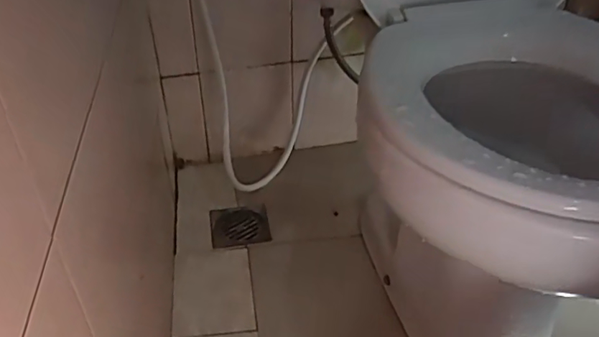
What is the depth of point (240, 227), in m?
1.099
